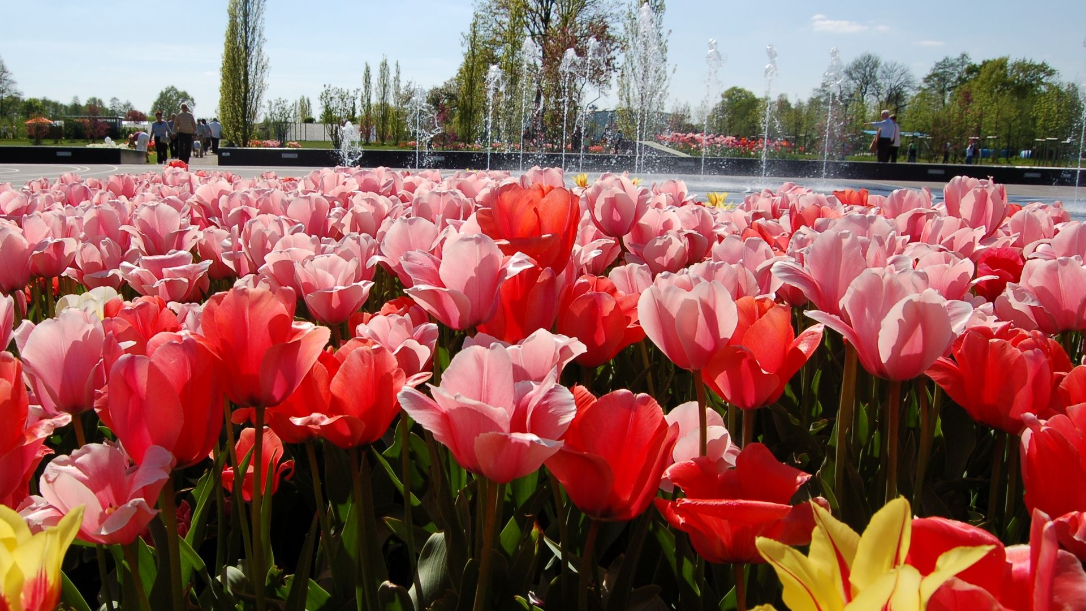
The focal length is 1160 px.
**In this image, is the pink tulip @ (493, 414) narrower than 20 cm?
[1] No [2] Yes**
2

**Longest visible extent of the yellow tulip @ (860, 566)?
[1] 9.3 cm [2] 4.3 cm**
1

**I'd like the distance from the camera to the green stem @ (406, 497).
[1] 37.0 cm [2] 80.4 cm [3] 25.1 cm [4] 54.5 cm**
2

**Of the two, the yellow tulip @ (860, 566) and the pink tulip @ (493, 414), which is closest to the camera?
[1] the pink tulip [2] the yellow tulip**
2

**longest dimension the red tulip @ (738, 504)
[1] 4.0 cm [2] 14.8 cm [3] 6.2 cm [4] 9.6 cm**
4

